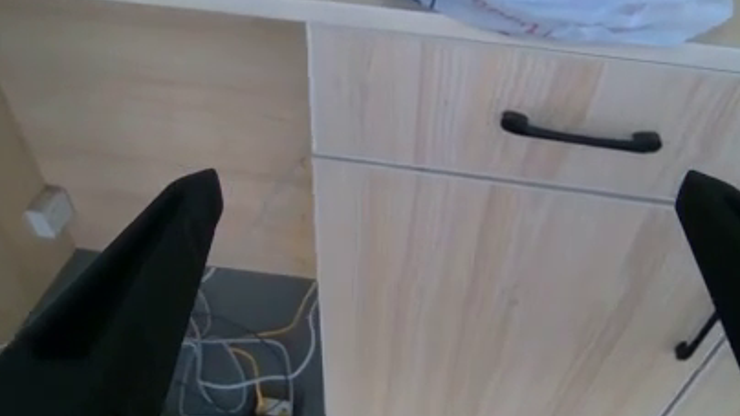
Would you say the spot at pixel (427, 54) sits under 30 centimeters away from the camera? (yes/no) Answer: no
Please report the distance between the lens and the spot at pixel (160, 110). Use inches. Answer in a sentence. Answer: The z-distance from the camera to the spot at pixel (160, 110) is 44.5 inches.
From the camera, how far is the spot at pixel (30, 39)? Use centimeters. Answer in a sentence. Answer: The spot at pixel (30, 39) has a depth from the camera of 106.6 centimeters.
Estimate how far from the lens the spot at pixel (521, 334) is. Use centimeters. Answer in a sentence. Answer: The camera sees the spot at pixel (521, 334) at a depth of 67.5 centimeters.
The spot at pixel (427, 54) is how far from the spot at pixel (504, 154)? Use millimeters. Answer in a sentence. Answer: A string stretched from the spot at pixel (504, 154) to the spot at pixel (427, 54) would measure 114 millimeters.
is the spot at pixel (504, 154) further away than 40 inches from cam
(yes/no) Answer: no
